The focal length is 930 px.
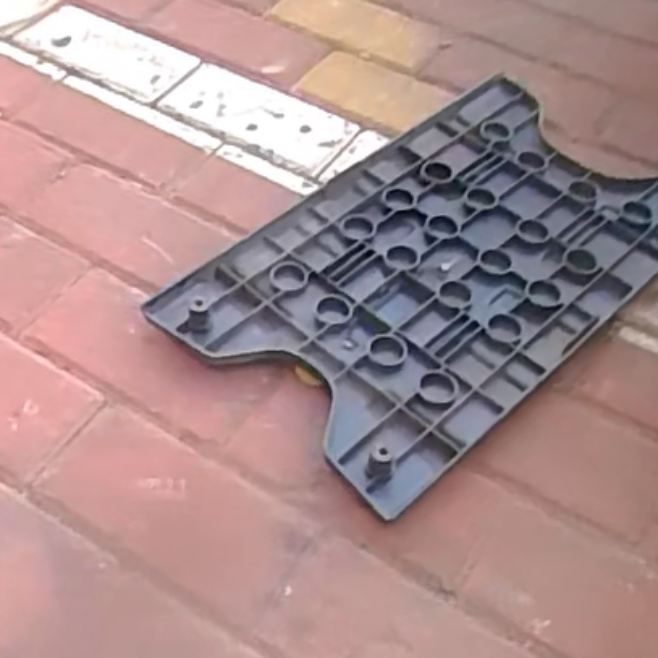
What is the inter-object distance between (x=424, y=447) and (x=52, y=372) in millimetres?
293

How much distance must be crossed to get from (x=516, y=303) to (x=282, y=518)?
271 mm

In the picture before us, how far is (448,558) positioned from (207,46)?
664 mm

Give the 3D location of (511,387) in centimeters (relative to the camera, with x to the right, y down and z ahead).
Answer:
(13.9, 4.5, 71.2)

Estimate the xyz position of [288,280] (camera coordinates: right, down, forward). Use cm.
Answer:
(-3.3, -4.0, 76.7)

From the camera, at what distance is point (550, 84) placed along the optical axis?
3.358 ft

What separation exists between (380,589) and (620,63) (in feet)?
2.35

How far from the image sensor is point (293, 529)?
0.64m

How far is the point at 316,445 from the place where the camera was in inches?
26.76

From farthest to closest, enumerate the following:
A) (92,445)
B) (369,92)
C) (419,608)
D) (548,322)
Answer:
(369,92), (548,322), (92,445), (419,608)

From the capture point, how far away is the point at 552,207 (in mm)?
853

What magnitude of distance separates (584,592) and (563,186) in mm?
399

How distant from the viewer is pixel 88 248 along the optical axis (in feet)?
2.67

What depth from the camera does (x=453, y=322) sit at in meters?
0.76

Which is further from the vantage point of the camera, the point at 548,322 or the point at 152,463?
the point at 548,322

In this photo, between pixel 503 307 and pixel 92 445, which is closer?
pixel 92 445

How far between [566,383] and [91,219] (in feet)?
1.44

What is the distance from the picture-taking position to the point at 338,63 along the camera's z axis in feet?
3.31

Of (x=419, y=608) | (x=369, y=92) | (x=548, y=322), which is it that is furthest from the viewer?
(x=369, y=92)

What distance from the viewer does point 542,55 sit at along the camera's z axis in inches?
42.38

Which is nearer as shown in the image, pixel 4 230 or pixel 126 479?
pixel 126 479

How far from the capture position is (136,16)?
3.510 ft

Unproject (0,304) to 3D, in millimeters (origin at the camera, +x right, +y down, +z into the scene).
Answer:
(-270, -20, 758)
